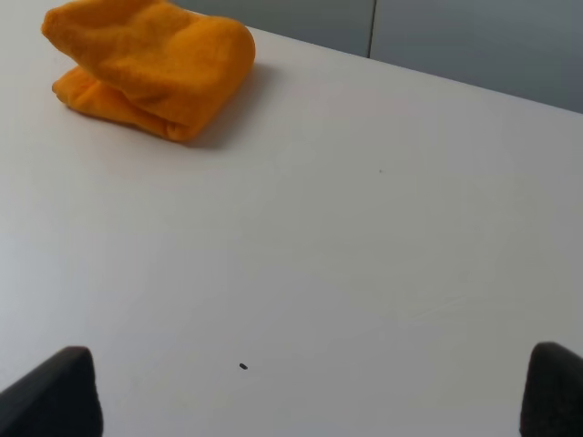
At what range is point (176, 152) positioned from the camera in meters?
0.56

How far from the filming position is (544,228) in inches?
19.39

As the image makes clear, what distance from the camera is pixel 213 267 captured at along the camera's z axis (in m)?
0.46

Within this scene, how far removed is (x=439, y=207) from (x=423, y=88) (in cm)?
19.4

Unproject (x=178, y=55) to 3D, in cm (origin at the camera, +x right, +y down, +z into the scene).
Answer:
(-11.7, -17.4, 57.9)

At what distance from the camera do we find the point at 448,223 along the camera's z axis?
49.5 centimetres

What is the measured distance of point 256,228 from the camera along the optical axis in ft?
1.60

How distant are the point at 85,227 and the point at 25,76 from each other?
0.870ft

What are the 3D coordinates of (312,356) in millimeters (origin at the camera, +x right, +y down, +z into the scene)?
(17, 99, 404)

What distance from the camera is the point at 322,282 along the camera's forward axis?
1.472ft

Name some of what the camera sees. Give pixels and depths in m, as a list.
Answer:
- towel [150, 64]: 0.557 m

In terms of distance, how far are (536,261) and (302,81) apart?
331 mm

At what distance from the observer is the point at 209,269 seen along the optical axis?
17.99 inches

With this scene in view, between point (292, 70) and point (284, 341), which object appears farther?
point (292, 70)

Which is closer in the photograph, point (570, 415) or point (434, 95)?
point (570, 415)

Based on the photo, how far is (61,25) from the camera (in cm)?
53.5

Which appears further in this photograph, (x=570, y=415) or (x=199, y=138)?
(x=199, y=138)

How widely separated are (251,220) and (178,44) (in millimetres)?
227
